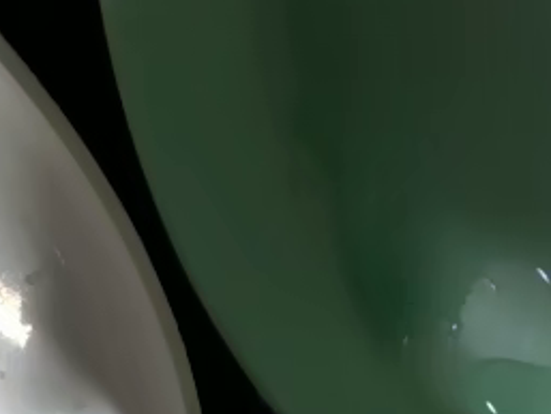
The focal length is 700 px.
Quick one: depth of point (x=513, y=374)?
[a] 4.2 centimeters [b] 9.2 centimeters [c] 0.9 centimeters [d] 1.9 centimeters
b
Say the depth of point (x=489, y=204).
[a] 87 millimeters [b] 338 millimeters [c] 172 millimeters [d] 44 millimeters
a
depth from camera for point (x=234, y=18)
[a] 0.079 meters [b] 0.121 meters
a
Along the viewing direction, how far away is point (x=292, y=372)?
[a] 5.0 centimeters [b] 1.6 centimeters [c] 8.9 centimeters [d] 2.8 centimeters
c
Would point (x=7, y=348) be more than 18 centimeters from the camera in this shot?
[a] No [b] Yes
a
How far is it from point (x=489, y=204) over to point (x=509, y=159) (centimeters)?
0.6 centimeters
